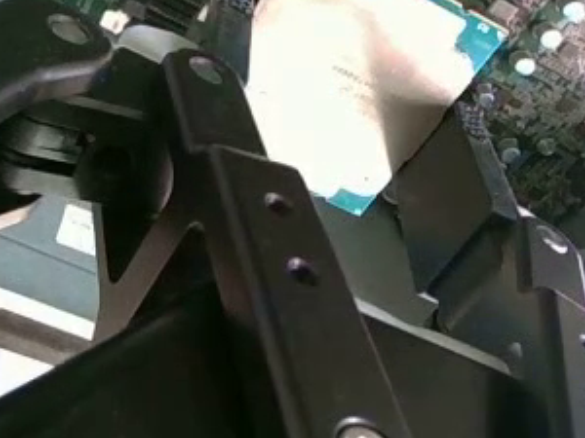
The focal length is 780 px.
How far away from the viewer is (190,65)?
113mm

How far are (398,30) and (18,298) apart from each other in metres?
0.111

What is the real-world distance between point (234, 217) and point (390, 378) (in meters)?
0.025

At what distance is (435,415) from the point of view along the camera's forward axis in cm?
8.6

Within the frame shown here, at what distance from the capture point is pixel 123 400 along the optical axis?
0.229 feet

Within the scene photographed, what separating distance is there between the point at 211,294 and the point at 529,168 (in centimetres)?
28.7

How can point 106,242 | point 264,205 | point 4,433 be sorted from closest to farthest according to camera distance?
point 4,433, point 264,205, point 106,242

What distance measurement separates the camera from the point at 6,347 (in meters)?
0.197

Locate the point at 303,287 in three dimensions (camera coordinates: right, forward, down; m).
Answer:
(0.001, 0.081, 0.007)

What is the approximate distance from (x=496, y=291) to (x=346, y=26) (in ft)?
0.188

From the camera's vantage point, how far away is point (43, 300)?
19.0 centimetres

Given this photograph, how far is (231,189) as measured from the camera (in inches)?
3.49

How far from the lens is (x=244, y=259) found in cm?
8.1

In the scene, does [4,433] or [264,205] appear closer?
[4,433]

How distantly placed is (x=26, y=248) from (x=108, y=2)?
5.10 inches

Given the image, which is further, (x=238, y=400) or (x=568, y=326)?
(x=568, y=326)

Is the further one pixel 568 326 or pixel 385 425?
pixel 568 326

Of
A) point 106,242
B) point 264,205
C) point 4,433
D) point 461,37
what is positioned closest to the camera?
point 4,433

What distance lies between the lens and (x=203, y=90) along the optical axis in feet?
0.355

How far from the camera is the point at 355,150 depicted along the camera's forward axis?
15.8cm

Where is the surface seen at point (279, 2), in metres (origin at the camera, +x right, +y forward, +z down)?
(-0.002, 0.145, -0.041)

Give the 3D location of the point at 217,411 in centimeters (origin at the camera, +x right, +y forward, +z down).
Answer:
(-0.7, 7.3, 1.8)

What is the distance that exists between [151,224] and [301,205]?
0.025 meters
